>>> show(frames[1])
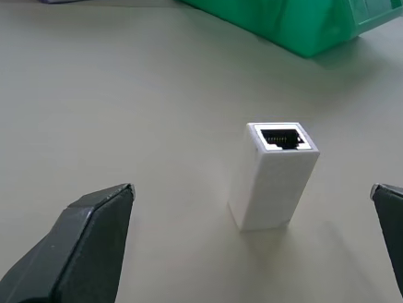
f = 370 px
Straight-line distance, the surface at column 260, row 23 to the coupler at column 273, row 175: 18.5 centimeters.
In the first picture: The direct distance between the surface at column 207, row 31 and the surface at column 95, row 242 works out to 22.1 centimeters.
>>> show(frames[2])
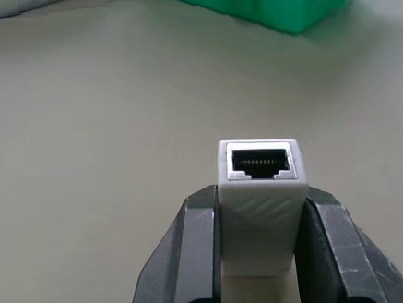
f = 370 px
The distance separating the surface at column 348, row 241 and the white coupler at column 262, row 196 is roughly 2.0 centimeters.
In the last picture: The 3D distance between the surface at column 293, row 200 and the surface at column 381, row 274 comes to 2.4 centimeters.
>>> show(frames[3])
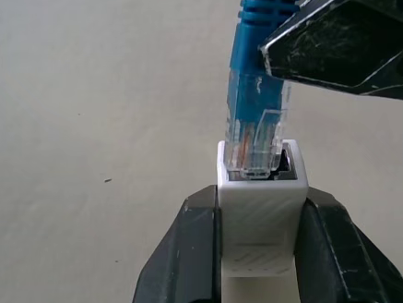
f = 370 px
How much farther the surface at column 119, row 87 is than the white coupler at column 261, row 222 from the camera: 4.6 centimeters.
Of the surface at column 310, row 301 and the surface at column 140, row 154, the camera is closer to the surface at column 310, row 301.
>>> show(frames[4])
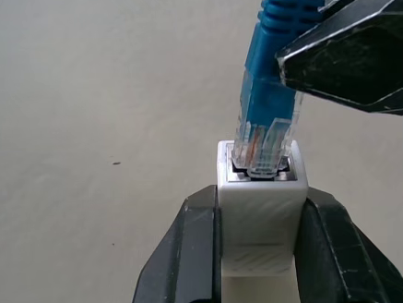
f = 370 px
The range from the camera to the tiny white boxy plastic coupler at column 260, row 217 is 8.2 centimeters.
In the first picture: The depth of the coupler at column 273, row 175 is 11.4 centimeters.
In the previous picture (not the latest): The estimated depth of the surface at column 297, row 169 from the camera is 8.1 centimeters.
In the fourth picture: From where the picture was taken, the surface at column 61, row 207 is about 10.3 centimeters away.
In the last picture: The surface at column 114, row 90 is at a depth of 12.6 centimeters.
